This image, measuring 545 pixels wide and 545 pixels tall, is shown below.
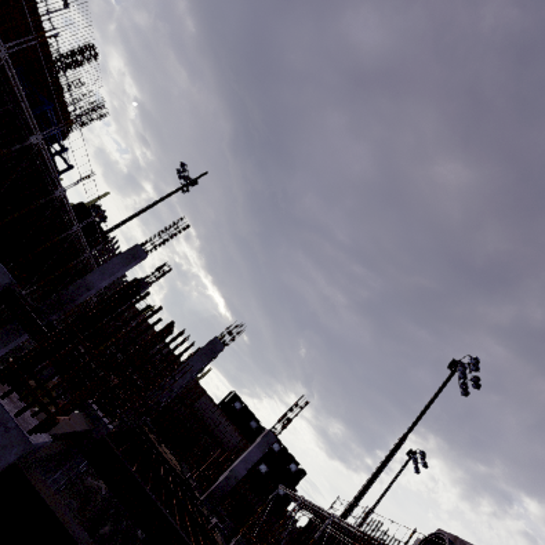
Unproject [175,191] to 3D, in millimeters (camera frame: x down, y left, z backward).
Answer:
(-6728, 7403, -35813)

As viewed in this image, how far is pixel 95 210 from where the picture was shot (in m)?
42.8

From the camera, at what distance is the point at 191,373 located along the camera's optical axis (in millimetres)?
17954

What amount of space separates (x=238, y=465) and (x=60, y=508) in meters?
20.2

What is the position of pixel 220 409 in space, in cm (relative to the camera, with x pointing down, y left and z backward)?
(1388, 500, -4879)

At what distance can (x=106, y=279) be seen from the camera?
1828 cm

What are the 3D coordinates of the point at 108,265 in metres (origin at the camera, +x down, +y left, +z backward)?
(-0.43, 6.32, -18.43)

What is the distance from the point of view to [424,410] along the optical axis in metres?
24.3

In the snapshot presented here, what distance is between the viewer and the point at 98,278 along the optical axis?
1823cm

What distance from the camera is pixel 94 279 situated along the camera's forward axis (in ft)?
59.7

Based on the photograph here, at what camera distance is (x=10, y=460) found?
3.04 metres

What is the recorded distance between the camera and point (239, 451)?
48038 mm

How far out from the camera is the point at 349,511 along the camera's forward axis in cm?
2205
